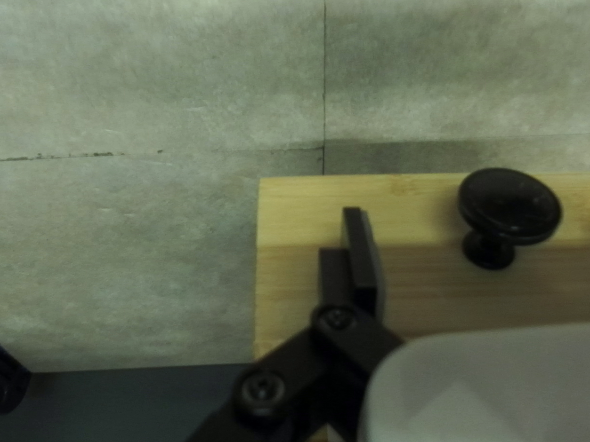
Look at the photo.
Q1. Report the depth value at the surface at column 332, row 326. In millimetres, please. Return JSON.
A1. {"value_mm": 104}

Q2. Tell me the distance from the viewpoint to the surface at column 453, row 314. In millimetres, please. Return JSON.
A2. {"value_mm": 161}

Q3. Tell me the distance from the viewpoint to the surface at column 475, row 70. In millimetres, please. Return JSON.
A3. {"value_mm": 252}

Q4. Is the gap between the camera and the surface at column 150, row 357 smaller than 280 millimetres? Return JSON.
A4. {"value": false}

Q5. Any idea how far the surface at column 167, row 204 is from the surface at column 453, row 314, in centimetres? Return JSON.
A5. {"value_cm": 21.7}

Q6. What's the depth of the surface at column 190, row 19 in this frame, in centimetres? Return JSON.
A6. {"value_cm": 22.7}

